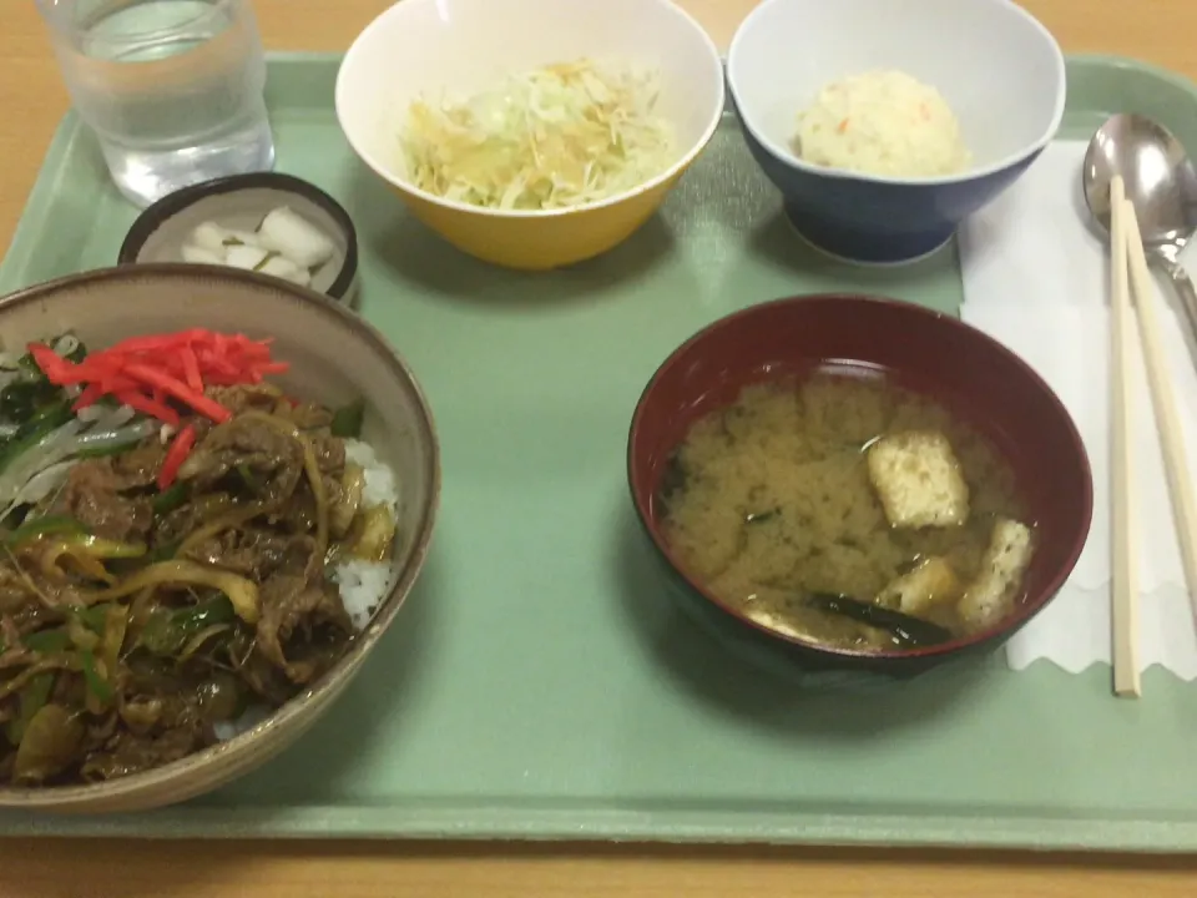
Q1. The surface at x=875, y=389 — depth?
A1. ~0.45 meters

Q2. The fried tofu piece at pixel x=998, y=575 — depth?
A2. ~0.41 meters

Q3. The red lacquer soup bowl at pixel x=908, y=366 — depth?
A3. ~0.45 meters

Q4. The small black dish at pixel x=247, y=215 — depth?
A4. ~0.50 meters

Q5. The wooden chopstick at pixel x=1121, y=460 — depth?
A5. ~0.44 meters

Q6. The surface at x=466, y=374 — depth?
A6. ~0.48 meters

